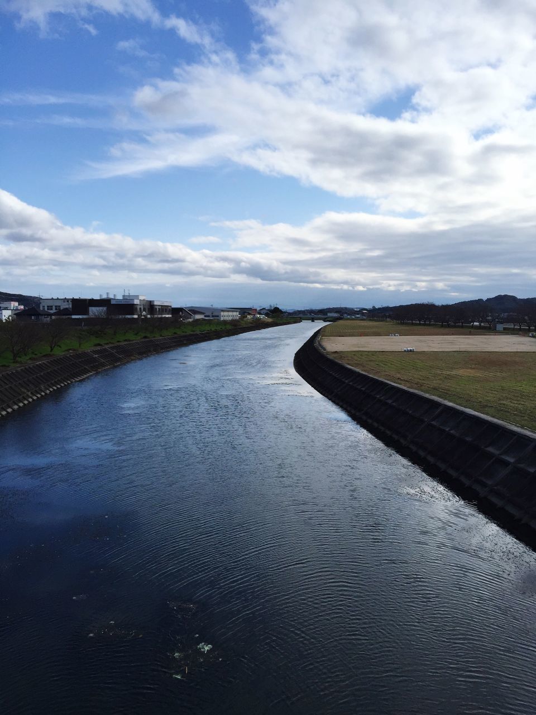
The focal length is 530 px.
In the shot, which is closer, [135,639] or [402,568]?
[135,639]

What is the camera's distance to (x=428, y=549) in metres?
13.9

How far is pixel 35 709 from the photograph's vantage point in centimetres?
854

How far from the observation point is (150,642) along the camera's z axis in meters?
10.0

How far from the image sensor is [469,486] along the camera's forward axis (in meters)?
18.2

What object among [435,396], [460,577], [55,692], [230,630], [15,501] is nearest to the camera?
[55,692]

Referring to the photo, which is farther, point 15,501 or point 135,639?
point 15,501

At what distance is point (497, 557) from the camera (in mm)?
13398

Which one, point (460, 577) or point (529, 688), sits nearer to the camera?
point (529, 688)

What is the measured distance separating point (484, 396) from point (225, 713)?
848 inches

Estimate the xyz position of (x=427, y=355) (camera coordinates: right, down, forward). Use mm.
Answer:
(15864, -194, 52625)

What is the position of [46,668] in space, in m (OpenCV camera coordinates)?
(-3.93, 5.53, 9.42)

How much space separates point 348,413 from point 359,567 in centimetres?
2045

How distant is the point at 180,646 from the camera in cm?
996

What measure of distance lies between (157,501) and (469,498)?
10196mm

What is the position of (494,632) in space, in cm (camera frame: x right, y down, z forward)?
(443, 537, 1039)

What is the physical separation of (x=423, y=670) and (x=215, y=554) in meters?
5.79

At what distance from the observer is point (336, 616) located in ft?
35.8

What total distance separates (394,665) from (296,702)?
2.02 m

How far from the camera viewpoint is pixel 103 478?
19.5m

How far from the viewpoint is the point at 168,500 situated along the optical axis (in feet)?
56.1

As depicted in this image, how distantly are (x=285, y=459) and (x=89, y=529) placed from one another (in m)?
8.99

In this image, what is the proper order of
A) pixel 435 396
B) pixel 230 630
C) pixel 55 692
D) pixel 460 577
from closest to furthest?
pixel 55 692 < pixel 230 630 < pixel 460 577 < pixel 435 396
